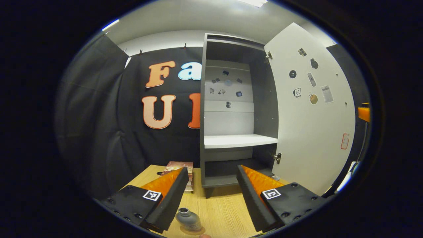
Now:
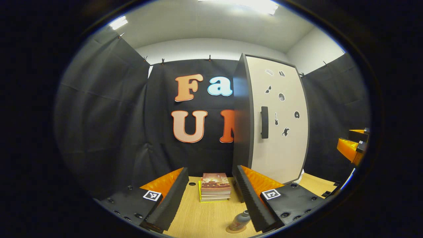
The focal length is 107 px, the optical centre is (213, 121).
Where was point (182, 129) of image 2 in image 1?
[151, 115]
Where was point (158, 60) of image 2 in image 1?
[137, 52]
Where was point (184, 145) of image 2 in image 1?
[153, 132]
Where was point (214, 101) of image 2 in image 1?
[184, 85]
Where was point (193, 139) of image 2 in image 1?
[161, 125]
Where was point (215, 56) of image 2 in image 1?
[191, 44]
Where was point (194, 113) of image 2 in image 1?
[163, 97]
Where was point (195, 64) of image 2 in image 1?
[169, 52]
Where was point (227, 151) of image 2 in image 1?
[194, 137]
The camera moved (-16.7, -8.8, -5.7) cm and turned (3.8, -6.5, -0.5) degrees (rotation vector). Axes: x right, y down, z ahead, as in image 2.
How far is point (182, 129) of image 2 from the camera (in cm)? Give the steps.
Same point in image 1: (151, 115)
Lens distortion: too large to triangulate
Depth ≈ 94.0 cm
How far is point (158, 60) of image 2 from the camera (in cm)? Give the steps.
Same point in image 1: (137, 52)
Lens distortion: too large to triangulate
Depth ≈ 101.0 cm
